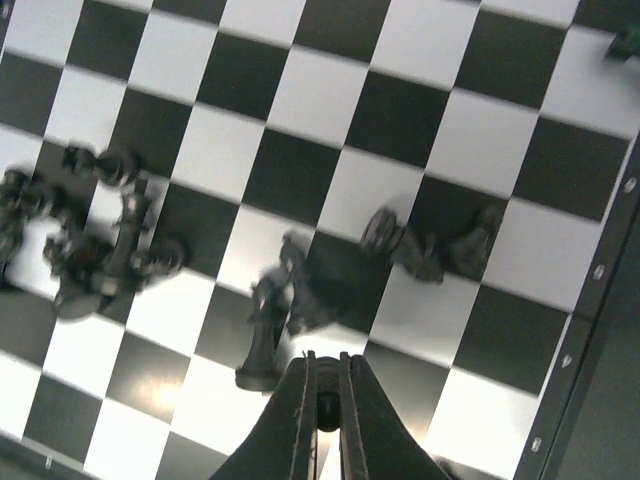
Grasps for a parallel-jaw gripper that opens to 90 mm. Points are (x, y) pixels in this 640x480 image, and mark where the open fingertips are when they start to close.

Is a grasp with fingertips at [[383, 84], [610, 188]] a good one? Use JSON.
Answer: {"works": false, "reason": "misses"}

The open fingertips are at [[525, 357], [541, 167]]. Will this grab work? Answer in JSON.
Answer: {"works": false, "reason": "misses"}

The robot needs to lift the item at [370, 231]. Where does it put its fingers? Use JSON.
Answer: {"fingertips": [[424, 347], [425, 147]]}

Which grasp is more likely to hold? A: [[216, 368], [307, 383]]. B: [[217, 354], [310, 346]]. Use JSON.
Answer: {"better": "A", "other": "blocked"}

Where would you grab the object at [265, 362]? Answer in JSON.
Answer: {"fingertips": [[201, 309], [320, 395]]}

